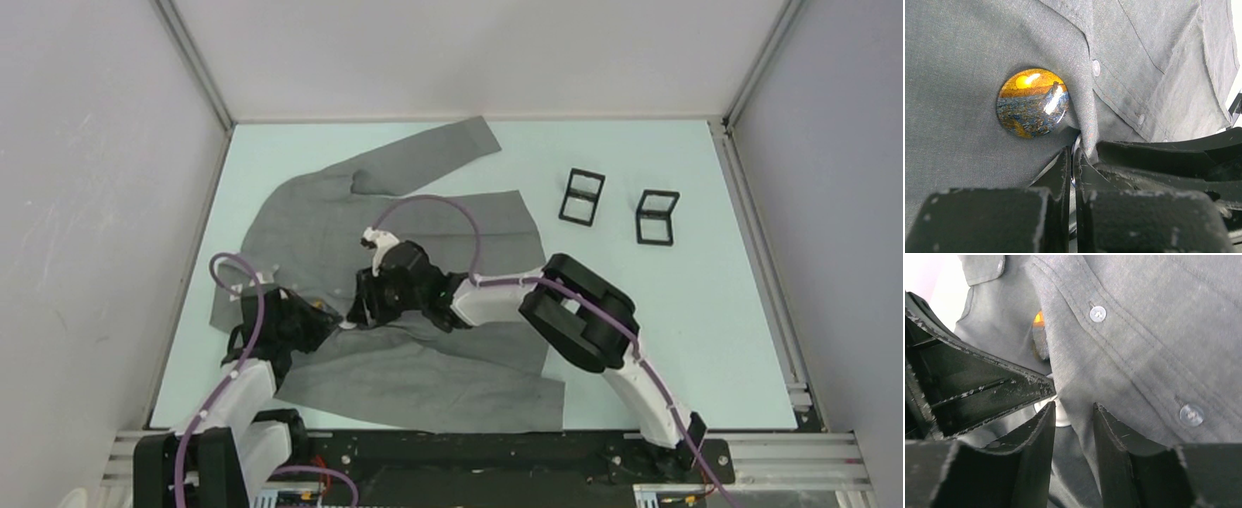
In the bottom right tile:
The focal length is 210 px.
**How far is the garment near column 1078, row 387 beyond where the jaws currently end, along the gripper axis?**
around 1.0cm

